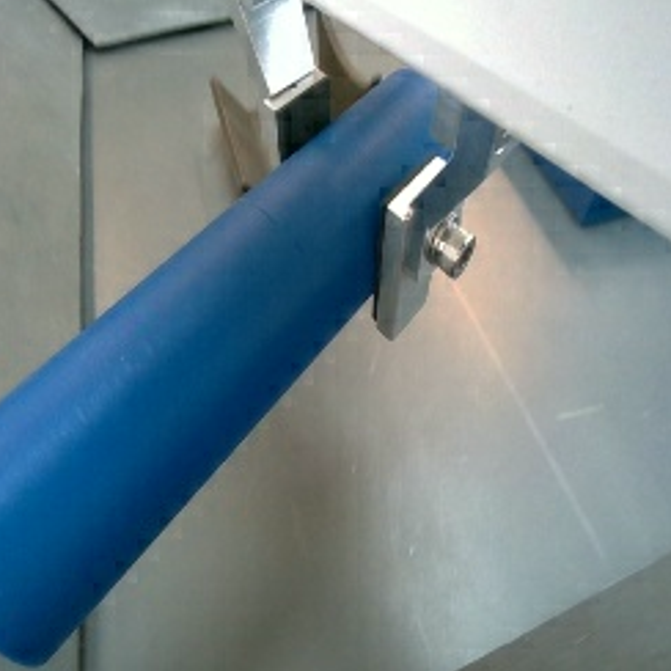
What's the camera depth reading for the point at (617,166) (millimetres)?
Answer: 55 millimeters
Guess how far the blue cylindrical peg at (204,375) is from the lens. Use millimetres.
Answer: 96 millimeters
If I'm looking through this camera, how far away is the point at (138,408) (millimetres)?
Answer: 90 millimeters
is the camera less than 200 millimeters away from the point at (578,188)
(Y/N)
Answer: N
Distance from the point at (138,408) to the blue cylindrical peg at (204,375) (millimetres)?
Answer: 15 millimeters
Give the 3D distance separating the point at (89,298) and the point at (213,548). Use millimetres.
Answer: 172 millimeters
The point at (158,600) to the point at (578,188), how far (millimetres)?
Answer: 350 millimeters
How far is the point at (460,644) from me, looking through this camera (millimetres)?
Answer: 198 millimeters
